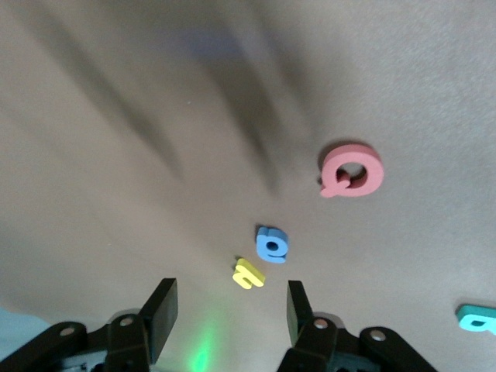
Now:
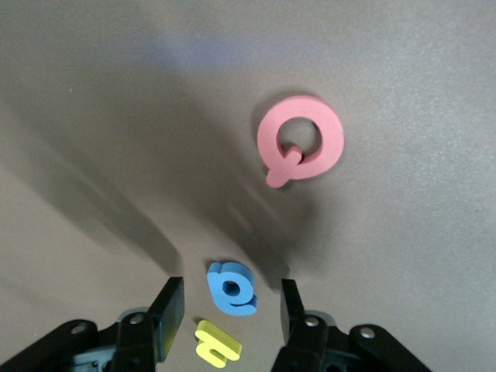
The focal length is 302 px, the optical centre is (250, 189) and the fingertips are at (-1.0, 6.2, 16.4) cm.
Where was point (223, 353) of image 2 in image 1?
[252, 280]
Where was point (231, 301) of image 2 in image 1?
[269, 253]
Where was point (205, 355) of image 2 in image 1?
[239, 280]
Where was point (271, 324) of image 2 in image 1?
[292, 269]
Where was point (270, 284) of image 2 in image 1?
[301, 249]
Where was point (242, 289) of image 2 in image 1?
[279, 248]
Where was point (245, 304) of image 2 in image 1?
[278, 256]
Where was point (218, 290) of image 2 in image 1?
[263, 245]
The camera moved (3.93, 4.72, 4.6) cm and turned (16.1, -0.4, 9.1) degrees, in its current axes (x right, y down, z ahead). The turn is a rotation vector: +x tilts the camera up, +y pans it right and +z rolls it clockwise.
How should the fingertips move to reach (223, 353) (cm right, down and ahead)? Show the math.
Match in image 1: (252, 280)
Lens distortion: small
Without the rotation = (252, 280) rotated by (-16.1, 0.4, -9.1) degrees = (278, 382)
Disparity in x = 278 - 223 = 55 px
Pixels from centre = 278 - 250 = 28 px
Depth = (focal length × move right - pixels from centre × move ahead) / disparity = (302 × 3.93 - 28 × 4.6) / 55 = (1186.86 - 128.8) / 55 = 1058.06 / 55 = 19.2 cm
Right of the camera = (x - centre x) × depth / focal length = (223 - 250) × 19.2 / 302 = -1.7 cm
Down from the camera = (y - centre y) × depth / focal length = (353 - 189) × 19.2 / 302 = 10.4 cm
Offset = (right, down, depth) - fingertips = (-1.7, 10.4, 19.2) - (-1.0, 6.2, 16.4) = (-0.7, 4.2, 2.8) cm
Between the fingers? no
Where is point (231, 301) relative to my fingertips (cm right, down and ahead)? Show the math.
Match in image 1: (269, 253)
Lens distortion: small
Without the rotation = (269, 253) rotated by (-16.1, 0.4, -9.1) degrees = (291, 345)
Disparity in x = 291 - 231 = 60 px
Pixels from centre = 291 - 250 = 41 px
Depth = (focal length × move right - pixels from centre × move ahead) / disparity = (302 × 3.93 - 41 × 4.6) / 60 = (1186.86 - 188.6) / 60 = 998.26 / 60 = 16.6 cm
Right of the camera = (x - centre x) × depth / focal length = (231 - 250) × 16.6 / 302 = -1.0 cm
Down from the camera = (y - centre y) × depth / focal length = (301 - 189) × 16.6 / 302 = 6.2 cm
Offset = (right, down, depth) - fingertips = (-1.0, 6.2, 16.6) - (-1.0, 6.2, 16.4) = (0.0, 0.0, 0.2) cm
Between the fingers? yes
